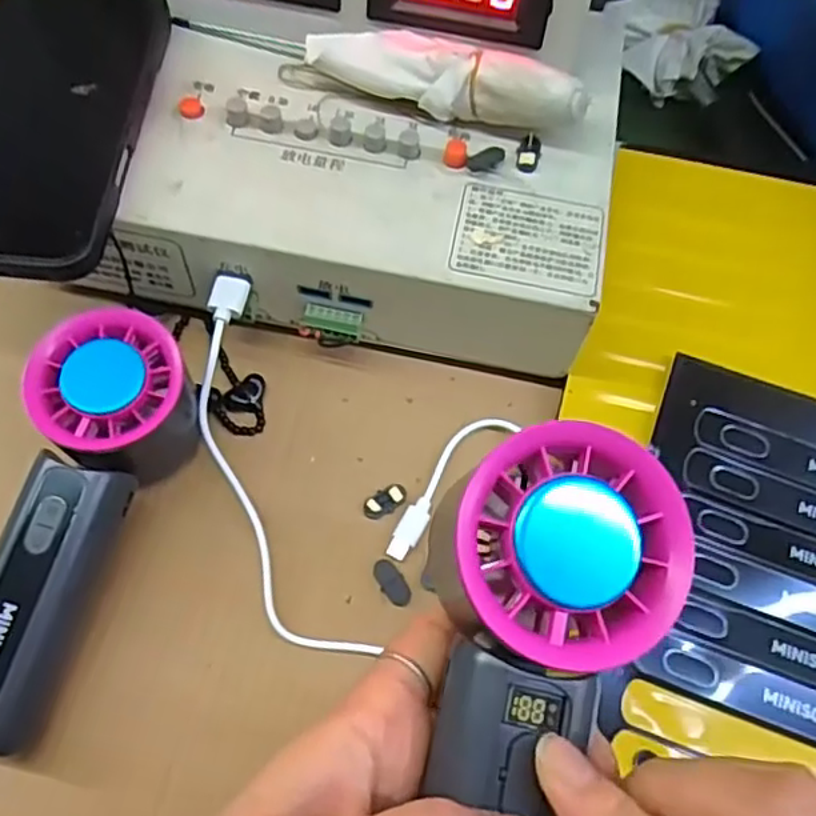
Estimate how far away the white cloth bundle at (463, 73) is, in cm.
32.4
